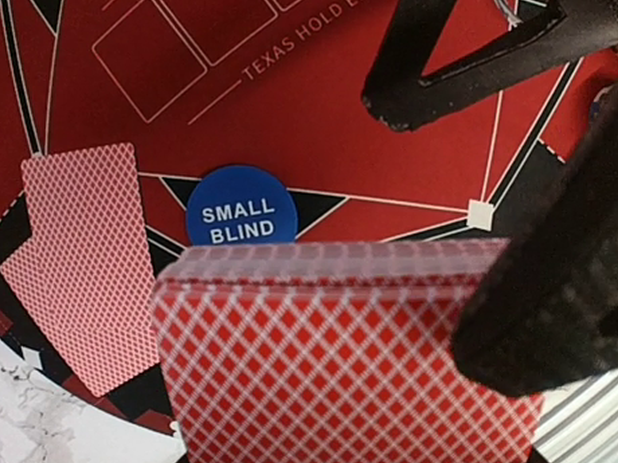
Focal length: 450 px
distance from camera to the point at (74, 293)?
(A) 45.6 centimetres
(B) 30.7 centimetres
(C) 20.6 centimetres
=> (C) 20.6 centimetres
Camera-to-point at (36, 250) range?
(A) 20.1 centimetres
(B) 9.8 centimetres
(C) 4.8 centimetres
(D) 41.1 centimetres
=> (A) 20.1 centimetres
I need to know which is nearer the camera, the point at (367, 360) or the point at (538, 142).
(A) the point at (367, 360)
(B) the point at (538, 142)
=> (A) the point at (367, 360)
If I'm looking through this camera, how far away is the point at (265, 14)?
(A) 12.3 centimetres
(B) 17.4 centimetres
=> (B) 17.4 centimetres
